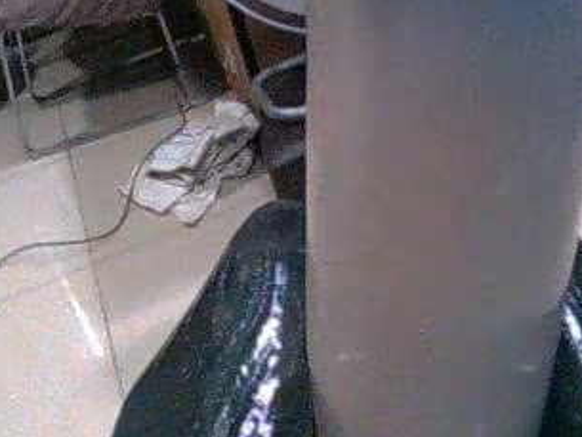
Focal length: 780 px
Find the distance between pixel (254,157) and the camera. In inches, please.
About 60.8 in
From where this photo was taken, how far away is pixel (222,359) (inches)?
About 2.4 in
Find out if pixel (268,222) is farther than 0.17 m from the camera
No
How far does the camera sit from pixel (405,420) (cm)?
About 6.1 cm
